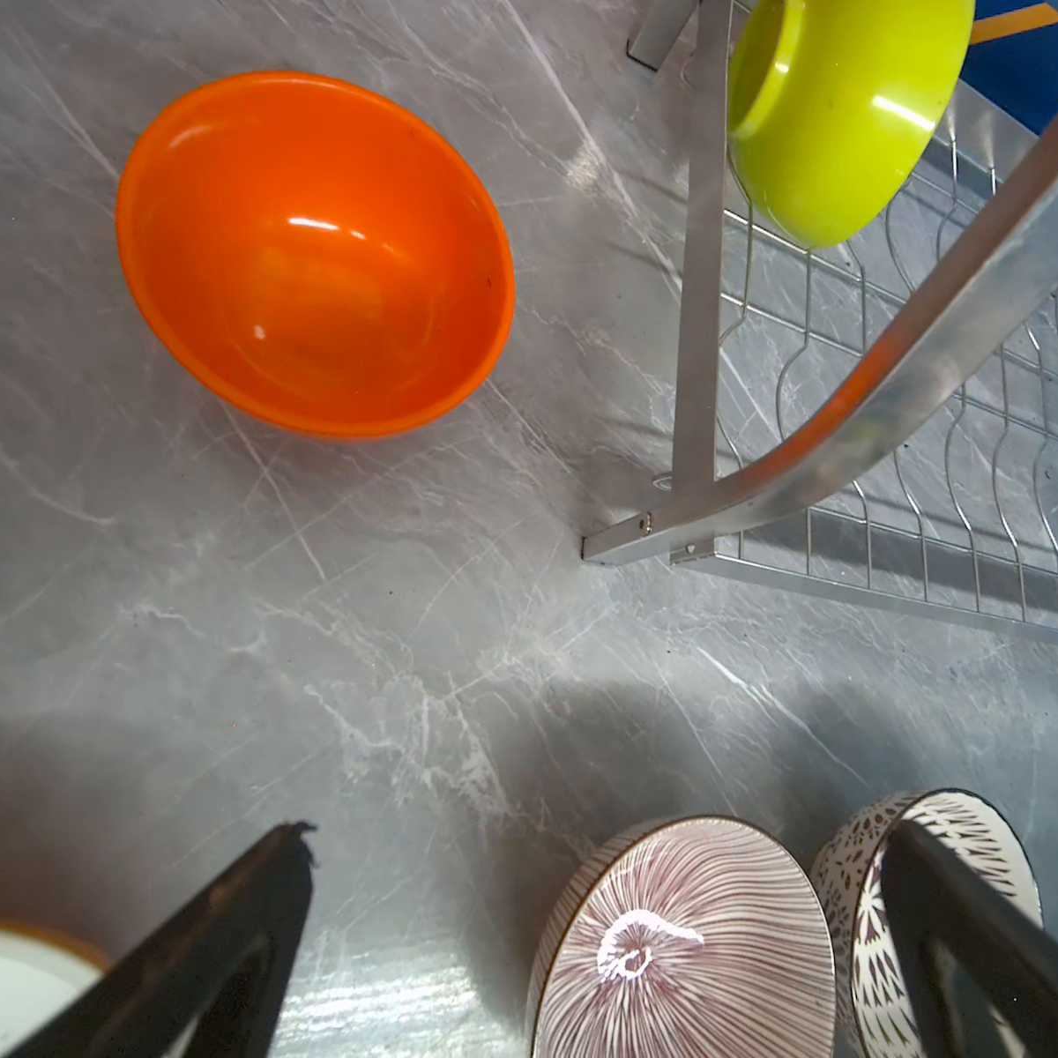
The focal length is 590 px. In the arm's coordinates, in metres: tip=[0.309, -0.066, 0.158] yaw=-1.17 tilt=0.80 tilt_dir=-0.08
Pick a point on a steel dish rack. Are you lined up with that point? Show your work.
Steel dish rack: at (953, 347)
Going straight down, the gripper lands at: (437, 746)
Error right in the picture ≈ 0.067 m
Error up in the picture ≈ 0.086 m
Picture right, in the arm's axes = (cos(yaw), sin(yaw)) = (cos(-1.17), sin(-1.17)) = (0.390, -0.921)
Picture up, in the arm's axes = (-sin(yaw), cos(yaw)) = (0.921, 0.390)
Move = error right × picture right + error up × picture up = 0.067 × (0.390, -0.921) + 0.086 × (0.921, 0.390) = (0.105, -0.028) m
Target = tip + move = (0.309, -0.066) + (0.105, -0.028) = (0.414, -0.094) m
Length of the move = √(0.105² + (-0.028)²) = 0.109 m
Lined up (within 0.02 m)? 0.109 ≥ 0.02, so no
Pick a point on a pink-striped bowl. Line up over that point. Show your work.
Pink-striped bowl: at (687, 944)
Going straight down, the gripper lands at: (437, 746)
Error right in the picture ≈ 0.096 m
Error up in the picture ≈ -0.072 m
Picture right, in the arm's axes = (cos(yaw), sin(yaw)) = (cos(-1.17), sin(-1.17)) = (0.390, -0.921)
Picture up, in the arm's axes = (-sin(yaw), cos(yaw)) = (0.921, 0.390)
Move = error right × picture right + error up × picture up = 0.096 × (0.390, -0.921) + (-0.072) × (0.921, 0.390) = (-0.029, -0.116) m
Target = tip + move = (0.309, -0.066) + (-0.029, -0.116) = (0.280, -0.182) m
Length of the move = √((-0.029)² + (-0.116)²) = 0.120 m
Lined up to begin with (within 0.02 m)? 0.120 ≥ 0.02, so no
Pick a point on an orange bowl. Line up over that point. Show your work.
Orange bowl: at (315, 258)
Going straight down, the gripper lands at: (437, 746)
Error right in the picture ≈ -0.055 m
Error up in the picture ≈ 0.159 m
Picture right, in the arm's axes = (cos(yaw), sin(yaw)) = (cos(-1.17), sin(-1.17)) = (0.390, -0.921)
Picture up, in the arm's axes = (-sin(yaw), cos(yaw)) = (0.921, 0.390)
Move = error right × picture right + error up × picture up = -0.055 × (0.390, -0.921) + 0.159 × (0.921, 0.390) = (0.125, 0.113) m
Target = tip + move = (0.309, -0.066) + (0.125, 0.113) = (0.434, 0.047) m
Length of the move = √(0.125² + 0.113²) = 0.169 m
Lined up to begin with (within 0.02 m)? 0.169 ≥ 0.02, so no
